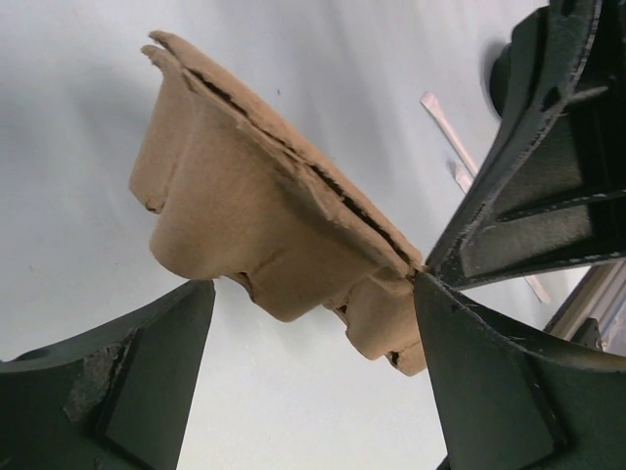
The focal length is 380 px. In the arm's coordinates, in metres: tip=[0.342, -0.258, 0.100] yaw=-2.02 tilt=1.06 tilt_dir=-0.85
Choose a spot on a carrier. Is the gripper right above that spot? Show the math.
Carrier: at (264, 225)
Going straight down, the gripper lands at: (311, 283)
Error right in the image ≈ -0.027 m
Error up in the image ≈ 0.020 m
Image right, in the arm's axes = (cos(yaw), sin(yaw)) = (cos(-2.02), sin(-2.02)) = (-0.434, -0.901)
Image up, in the arm's axes = (-sin(yaw), cos(yaw)) = (0.901, -0.434)
Move = error right × image right + error up × image up = -0.027 × (-0.434, -0.901) + 0.020 × (0.901, -0.434) = (0.030, 0.016) m
Goal = tip + move = (0.342, -0.258) + (0.030, 0.016) = (0.372, -0.242) m
Distance to move = √(0.030² + 0.016²) = 0.034 m
Lined up (within 0.02 m)? 0.034 ≥ 0.02, so no
